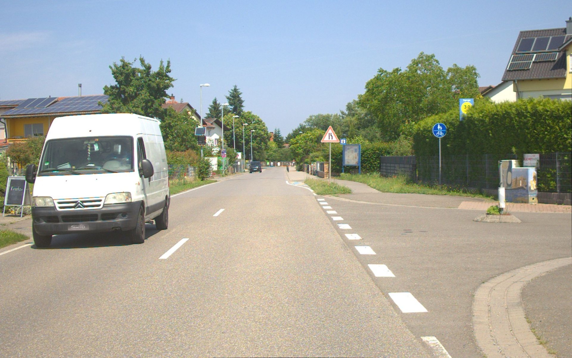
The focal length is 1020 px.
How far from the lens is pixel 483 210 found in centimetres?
2976

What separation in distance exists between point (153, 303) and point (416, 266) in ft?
16.4

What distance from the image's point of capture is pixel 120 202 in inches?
727

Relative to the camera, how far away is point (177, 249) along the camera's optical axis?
16737 millimetres

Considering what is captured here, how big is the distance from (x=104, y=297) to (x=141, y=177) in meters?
7.97

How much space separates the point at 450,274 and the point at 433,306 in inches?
120

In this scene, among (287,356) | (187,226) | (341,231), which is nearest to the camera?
(287,356)

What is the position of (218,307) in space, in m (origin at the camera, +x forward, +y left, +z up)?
(10.46, 0.67, -1.35)

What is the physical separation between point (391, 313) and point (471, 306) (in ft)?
2.97

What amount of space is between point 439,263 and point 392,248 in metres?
2.21

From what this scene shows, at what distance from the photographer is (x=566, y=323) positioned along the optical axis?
935cm

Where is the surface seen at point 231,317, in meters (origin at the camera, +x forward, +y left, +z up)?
(9.68, 0.50, -1.34)

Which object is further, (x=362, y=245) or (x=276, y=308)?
(x=362, y=245)

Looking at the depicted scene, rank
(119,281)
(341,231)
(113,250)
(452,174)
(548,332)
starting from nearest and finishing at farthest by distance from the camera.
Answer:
(548,332), (119,281), (113,250), (341,231), (452,174)

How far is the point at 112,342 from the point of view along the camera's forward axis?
846 centimetres

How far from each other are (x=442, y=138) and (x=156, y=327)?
38518 mm

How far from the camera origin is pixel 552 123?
32.7m

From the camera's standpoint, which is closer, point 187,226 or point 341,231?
point 341,231

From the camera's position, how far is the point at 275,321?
9.48 m

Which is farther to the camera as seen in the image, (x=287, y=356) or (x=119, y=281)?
(x=119, y=281)

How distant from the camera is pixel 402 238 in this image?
1915 cm

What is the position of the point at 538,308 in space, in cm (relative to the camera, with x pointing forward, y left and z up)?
(1033, -258, -133)

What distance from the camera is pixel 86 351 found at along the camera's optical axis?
26.4 feet
